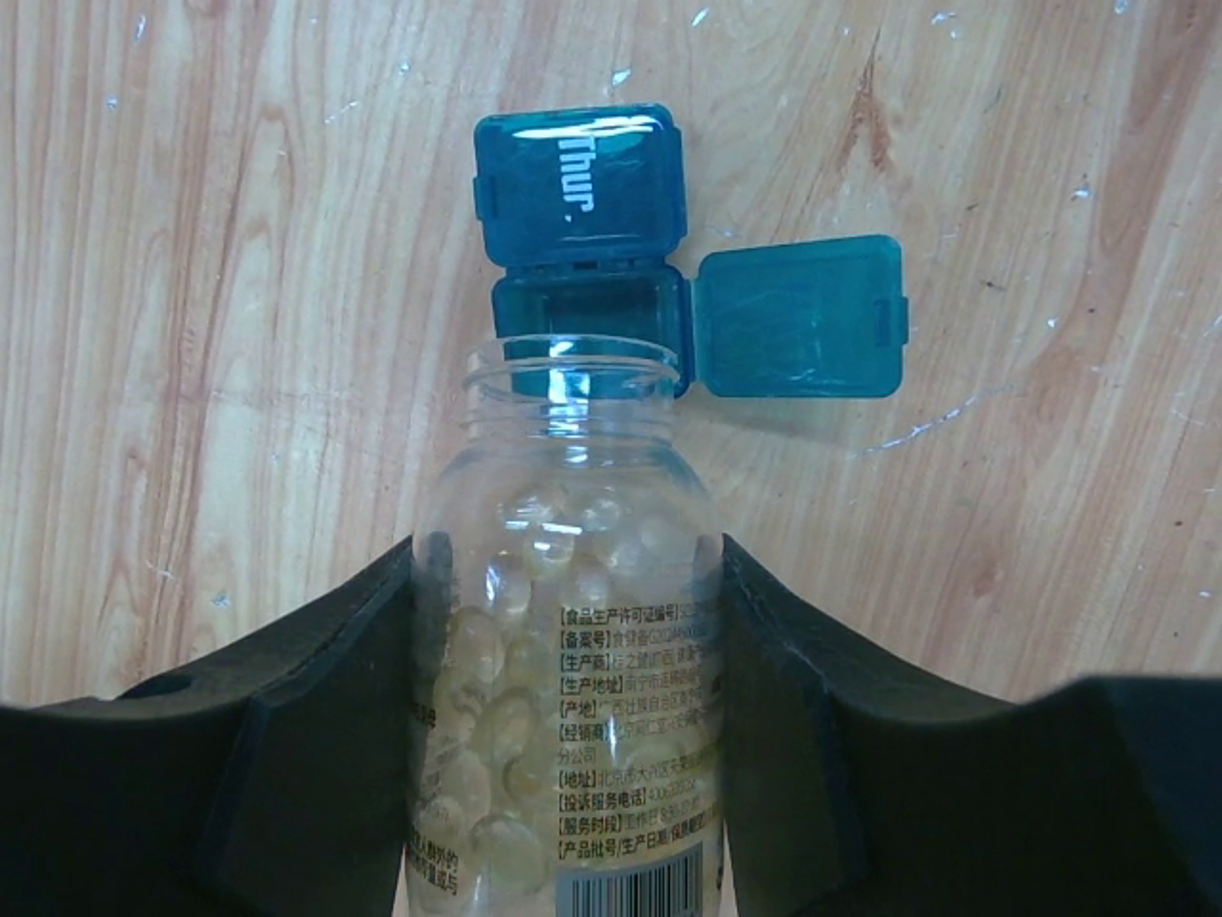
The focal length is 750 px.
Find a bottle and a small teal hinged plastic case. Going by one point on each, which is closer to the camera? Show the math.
Bottle: at (566, 793), depth ≈ 9.6 cm
Small teal hinged plastic case: at (579, 186), depth ≈ 14.2 cm
Comparison: 9.6 < 14.2
Answer: bottle
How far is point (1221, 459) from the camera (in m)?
0.18
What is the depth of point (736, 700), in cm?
10.8
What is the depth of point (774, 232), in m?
0.17
